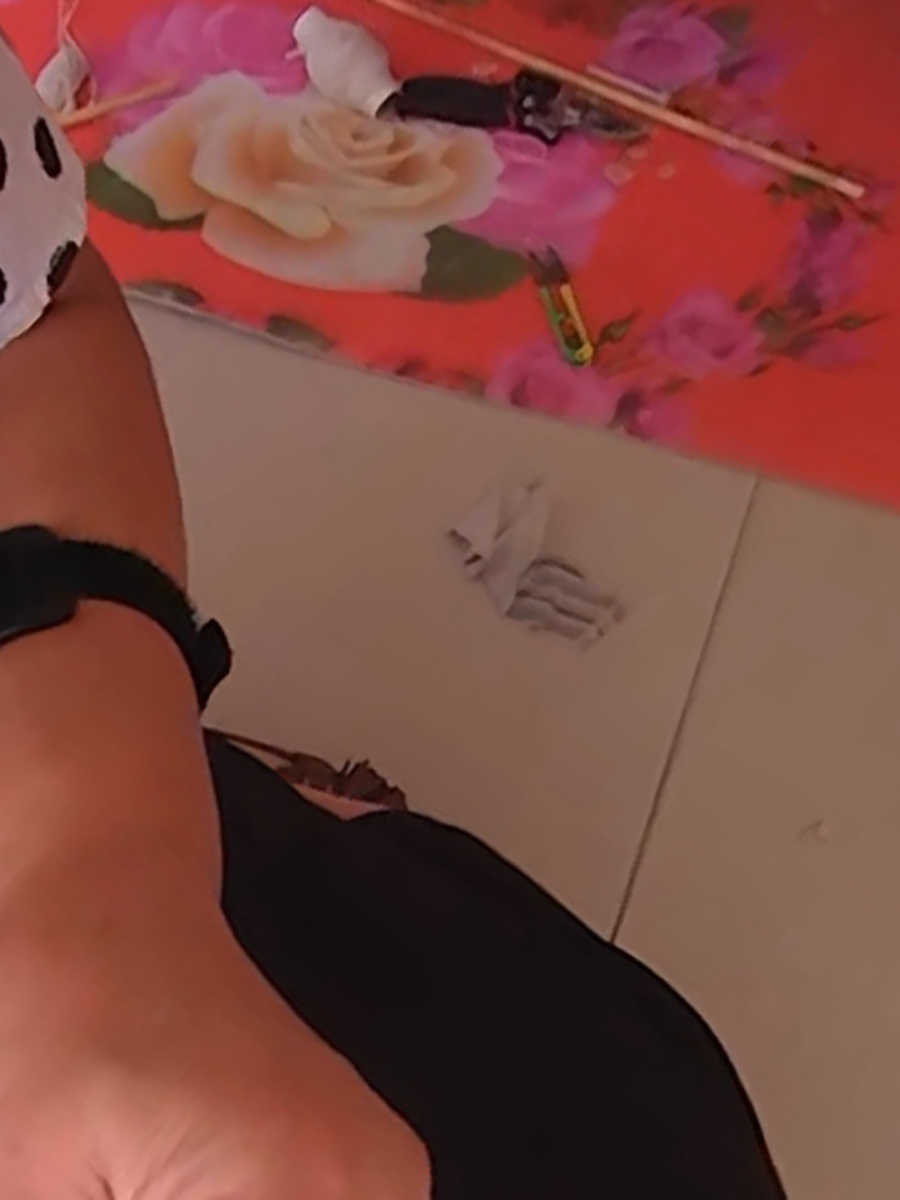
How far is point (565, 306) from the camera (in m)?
0.881
